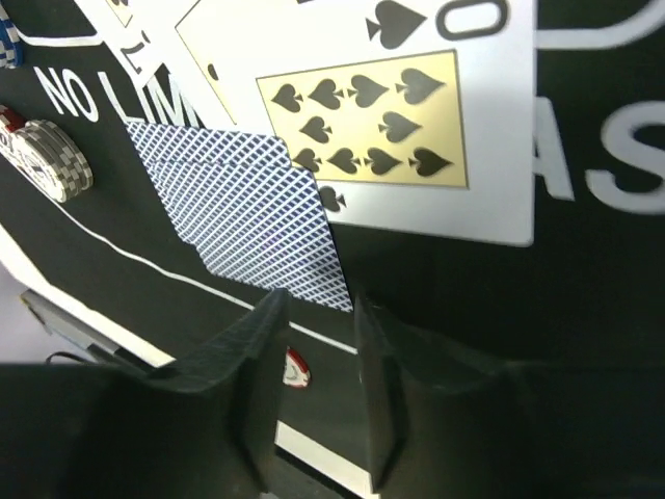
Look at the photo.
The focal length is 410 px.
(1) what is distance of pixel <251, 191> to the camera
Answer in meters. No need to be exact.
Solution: Roughly 0.15m from the viewpoint.
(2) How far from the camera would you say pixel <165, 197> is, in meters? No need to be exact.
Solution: The camera is 0.19m from pixel <165, 197>.
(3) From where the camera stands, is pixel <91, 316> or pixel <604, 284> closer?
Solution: Pixel <604, 284> is in front.
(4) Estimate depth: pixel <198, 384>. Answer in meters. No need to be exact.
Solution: Roughly 0.06m from the viewpoint.
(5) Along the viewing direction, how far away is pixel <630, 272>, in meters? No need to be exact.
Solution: Maybe 0.09m.
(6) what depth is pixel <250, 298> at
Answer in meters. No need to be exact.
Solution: Its depth is about 0.20m.
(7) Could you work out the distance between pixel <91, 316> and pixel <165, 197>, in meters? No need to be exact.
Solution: About 0.33m, straight-line.
